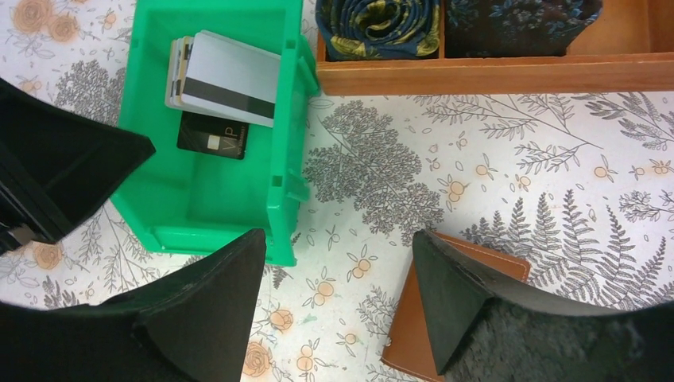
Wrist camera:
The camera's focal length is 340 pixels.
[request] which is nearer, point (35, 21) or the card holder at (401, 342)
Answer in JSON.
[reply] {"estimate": "card holder at (401, 342)"}
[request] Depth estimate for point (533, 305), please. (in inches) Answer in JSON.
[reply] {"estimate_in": 2.6}
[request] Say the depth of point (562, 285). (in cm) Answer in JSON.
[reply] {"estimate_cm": 25.6}
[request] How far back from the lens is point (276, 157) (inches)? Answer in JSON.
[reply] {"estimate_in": 8.4}
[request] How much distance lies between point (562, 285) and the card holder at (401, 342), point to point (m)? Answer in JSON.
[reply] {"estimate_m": 0.128}
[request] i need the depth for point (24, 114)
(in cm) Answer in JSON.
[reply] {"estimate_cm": 15.1}
